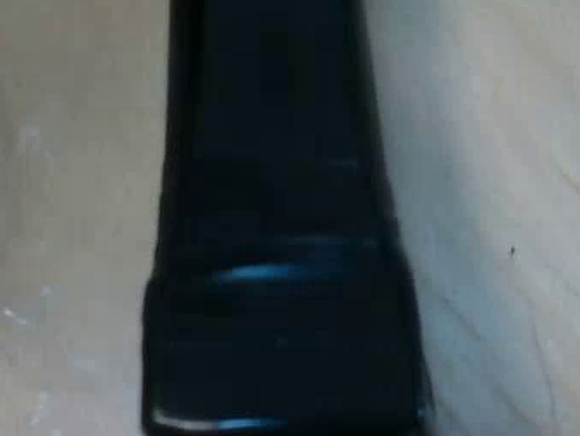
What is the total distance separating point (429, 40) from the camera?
0.476ft

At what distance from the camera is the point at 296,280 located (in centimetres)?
9.7

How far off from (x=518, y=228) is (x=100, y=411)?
5.8cm

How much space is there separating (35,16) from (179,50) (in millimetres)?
46

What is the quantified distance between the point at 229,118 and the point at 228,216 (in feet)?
0.036

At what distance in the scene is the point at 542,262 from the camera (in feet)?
0.442

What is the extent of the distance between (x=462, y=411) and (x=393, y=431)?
0.040 metres

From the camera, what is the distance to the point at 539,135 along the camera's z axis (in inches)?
5.52

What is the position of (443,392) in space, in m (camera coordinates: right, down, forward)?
(0.019, 0.022, 0.130)

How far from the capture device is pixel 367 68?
0.110 meters

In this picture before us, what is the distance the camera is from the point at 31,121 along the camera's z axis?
143mm

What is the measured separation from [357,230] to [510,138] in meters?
0.048

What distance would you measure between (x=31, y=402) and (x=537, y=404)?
63mm

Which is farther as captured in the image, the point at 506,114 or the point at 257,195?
the point at 506,114

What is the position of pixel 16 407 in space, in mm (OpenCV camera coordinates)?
(-34, 24, 131)

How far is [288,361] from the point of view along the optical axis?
0.093 metres

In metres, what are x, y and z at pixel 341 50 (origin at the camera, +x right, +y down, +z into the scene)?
(0.005, -0.017, 0.109)

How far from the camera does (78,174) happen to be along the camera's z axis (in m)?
0.141

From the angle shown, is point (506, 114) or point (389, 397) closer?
point (389, 397)

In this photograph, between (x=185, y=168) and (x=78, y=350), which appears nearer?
(x=185, y=168)

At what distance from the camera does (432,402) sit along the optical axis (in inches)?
5.07
